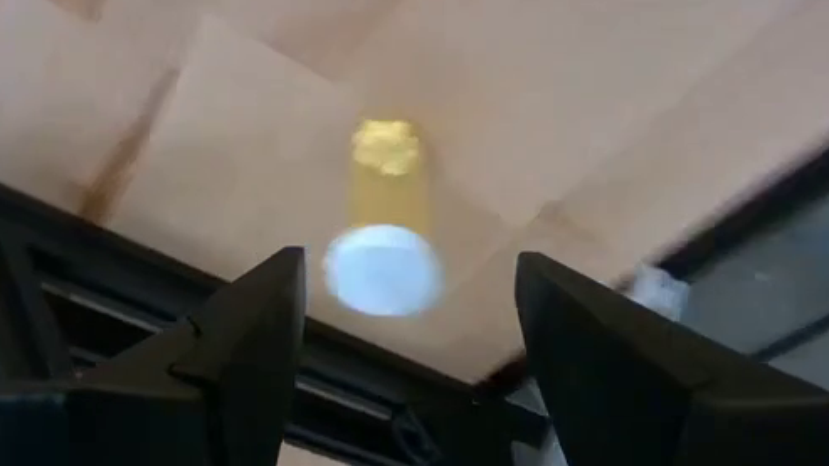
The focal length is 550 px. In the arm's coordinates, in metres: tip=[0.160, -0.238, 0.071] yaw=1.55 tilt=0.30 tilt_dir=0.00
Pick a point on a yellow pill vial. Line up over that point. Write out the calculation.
Yellow pill vial: at (382, 263)
Spot straight below the gripper: (400, 93)
Gap right in the picture ≈ -0.007 m
Gap up in the picture ≈ -0.017 m
Picture right, in the arm's axes = (cos(yaw), sin(yaw)) = (cos(1.55), sin(1.55)) = (0.021, 1.000)
Picture up, in the arm's axes = (-sin(yaw), cos(yaw)) = (-1.000, 0.021)
Move = gap right * picture right + gap up * picture up = -0.007 * (0.021, 1.000) + (-0.017) * (-1.000, 0.021) = (0.017, -0.007) m
Goal = tip + move = (0.160, -0.238) + (0.017, -0.007) = (0.177, -0.245) m
Length of the move = sqrt(0.017^2 + (-0.007)^2) = 0.018 m
Lined up to begin with (within 0.02 m)? 0.018 < 0.02, so yes
